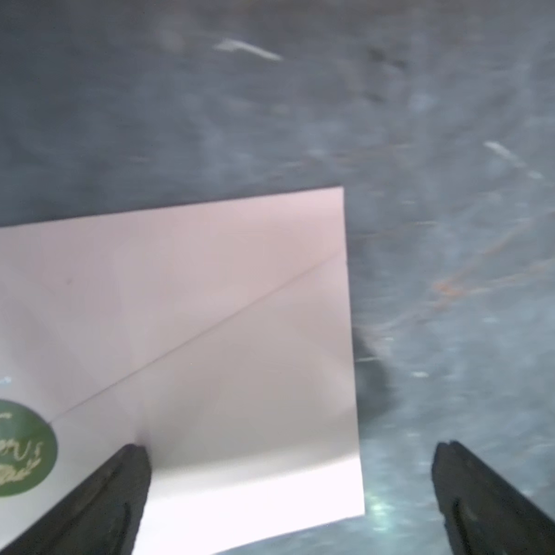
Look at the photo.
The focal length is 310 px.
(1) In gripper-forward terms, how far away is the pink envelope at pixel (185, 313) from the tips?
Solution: Around 13 mm.
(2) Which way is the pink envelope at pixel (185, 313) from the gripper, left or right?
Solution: Left.
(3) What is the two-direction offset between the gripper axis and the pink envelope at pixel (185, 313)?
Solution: Left 30 mm; up 39 mm.
